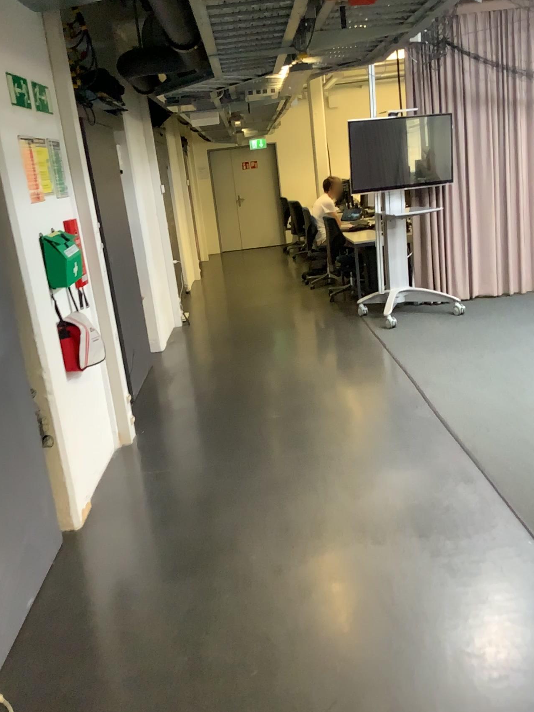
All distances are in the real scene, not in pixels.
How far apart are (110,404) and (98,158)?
171 cm

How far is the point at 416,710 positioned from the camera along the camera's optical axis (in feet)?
6.46

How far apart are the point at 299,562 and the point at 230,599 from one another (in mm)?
343

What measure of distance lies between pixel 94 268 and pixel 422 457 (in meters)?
2.07

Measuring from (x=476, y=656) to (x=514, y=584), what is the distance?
0.42 meters

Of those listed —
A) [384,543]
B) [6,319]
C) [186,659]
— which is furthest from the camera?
[384,543]

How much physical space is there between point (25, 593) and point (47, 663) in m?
0.36

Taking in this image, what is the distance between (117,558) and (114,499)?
0.59m

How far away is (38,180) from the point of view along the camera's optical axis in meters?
3.20

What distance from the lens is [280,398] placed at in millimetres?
4732

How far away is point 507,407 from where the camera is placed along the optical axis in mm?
4066

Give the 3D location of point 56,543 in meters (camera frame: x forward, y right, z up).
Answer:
(3.04, -0.95, -0.84)

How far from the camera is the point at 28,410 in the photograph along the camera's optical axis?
276 cm

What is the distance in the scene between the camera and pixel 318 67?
3863mm

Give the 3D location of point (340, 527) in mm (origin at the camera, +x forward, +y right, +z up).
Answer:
(2985, 328, -761)

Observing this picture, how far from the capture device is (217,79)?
12.7 ft

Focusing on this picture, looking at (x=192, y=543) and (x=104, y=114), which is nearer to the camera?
(x=192, y=543)

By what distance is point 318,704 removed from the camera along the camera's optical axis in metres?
2.03

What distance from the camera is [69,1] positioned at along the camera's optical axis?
328 centimetres

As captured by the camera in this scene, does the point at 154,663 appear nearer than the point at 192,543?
Yes

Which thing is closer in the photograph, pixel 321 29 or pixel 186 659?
pixel 186 659

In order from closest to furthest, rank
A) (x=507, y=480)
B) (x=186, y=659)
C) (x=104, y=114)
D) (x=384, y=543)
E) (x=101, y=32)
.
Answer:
(x=186, y=659) → (x=384, y=543) → (x=507, y=480) → (x=101, y=32) → (x=104, y=114)

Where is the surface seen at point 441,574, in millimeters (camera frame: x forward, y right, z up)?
(2571, 668, -836)
